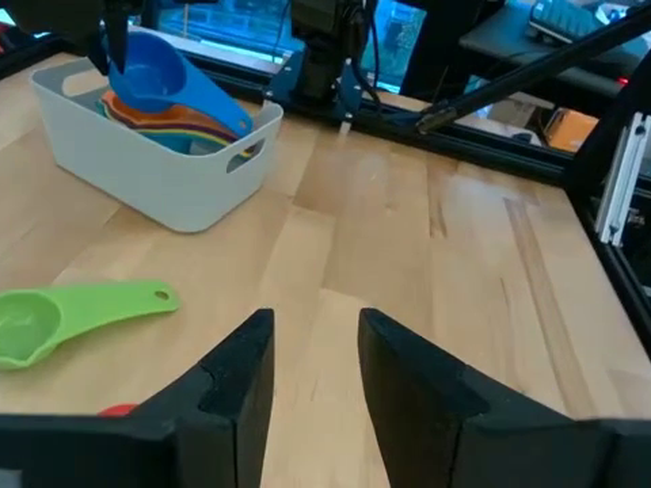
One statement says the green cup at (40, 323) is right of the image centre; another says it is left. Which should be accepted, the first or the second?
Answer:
The second.
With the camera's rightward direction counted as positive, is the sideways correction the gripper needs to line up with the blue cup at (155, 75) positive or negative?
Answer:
Negative.
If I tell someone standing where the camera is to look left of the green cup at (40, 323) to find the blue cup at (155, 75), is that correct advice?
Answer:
No.
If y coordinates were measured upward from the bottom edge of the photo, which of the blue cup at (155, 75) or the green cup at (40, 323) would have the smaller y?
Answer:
The green cup.
